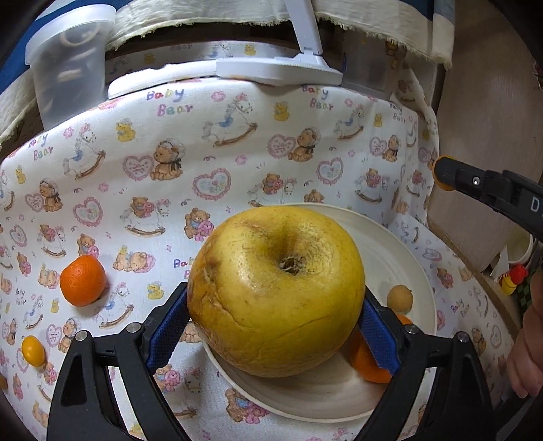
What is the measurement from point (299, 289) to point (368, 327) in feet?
0.152

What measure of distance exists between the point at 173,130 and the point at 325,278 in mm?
151

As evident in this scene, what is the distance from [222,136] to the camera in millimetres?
161

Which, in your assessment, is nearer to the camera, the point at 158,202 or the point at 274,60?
the point at 274,60

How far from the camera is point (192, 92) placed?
128mm

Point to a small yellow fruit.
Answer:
[33,350]

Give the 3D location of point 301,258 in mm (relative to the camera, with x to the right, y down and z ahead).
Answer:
(13, 13, 86)

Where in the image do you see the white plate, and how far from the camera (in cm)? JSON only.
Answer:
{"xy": [400, 257], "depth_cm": 17.6}

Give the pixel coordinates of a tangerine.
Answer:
(82, 280)

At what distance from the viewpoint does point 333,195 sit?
0.243 metres

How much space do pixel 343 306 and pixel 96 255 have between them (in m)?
0.231

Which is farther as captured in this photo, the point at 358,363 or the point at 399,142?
the point at 399,142

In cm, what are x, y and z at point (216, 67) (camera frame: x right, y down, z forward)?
(-5.3, -15.5, 15.4)

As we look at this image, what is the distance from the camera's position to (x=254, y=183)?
0.669ft

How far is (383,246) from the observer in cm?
19.1

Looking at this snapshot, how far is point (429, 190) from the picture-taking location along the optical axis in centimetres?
25.3

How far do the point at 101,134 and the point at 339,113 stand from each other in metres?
0.221

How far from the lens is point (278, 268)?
0.270ft

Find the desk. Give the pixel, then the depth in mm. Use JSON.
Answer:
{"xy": [237, 135], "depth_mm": 165}

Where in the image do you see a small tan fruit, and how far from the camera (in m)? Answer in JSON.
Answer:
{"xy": [400, 298], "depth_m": 0.139}

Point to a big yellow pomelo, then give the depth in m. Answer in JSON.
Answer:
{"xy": [275, 291], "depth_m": 0.072}

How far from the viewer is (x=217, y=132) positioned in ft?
0.514

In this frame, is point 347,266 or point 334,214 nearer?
point 347,266
